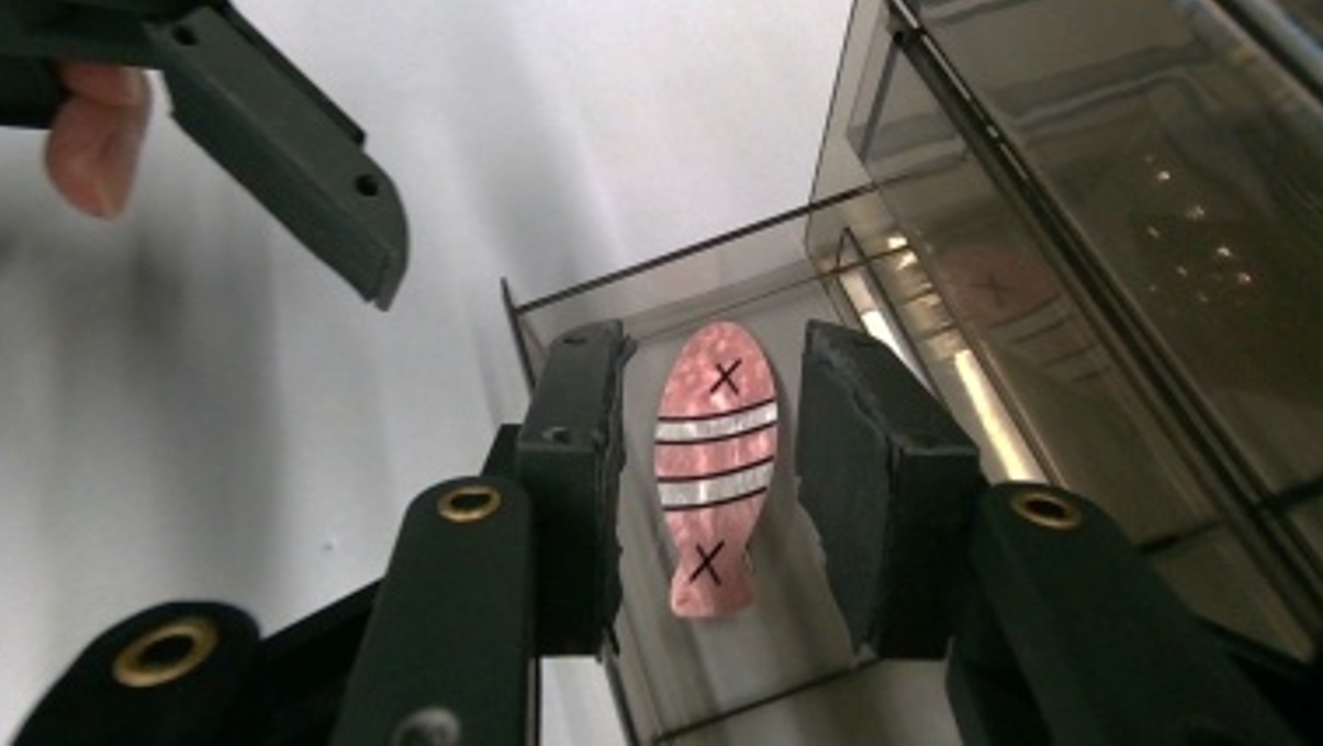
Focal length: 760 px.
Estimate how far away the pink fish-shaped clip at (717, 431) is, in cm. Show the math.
Actual size ≈ 5.5 cm
Opposite edges: (717, 323), (717, 614)
Size in the image = 614 − 323 = 291 px
Distance from the camera = focal length × actual size / size in the image = 760 × 5.5 / 291 = 14.4 cm
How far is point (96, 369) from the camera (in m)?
0.17
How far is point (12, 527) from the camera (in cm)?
15.6
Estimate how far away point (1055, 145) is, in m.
0.09
